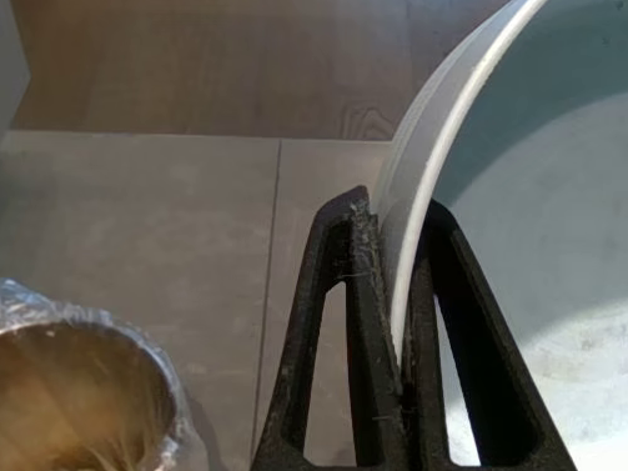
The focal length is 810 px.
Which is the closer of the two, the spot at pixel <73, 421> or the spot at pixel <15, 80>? the spot at pixel <73, 421>
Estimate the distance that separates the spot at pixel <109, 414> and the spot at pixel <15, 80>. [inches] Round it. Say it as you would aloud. twenty-three inches
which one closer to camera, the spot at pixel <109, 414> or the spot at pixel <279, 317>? the spot at pixel <109, 414>
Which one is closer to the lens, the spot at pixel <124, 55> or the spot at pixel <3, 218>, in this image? the spot at pixel <3, 218>
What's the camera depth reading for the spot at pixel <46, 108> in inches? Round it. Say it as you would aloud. forty-nine inches
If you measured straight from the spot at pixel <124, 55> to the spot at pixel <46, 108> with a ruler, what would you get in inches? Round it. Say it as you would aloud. seven inches
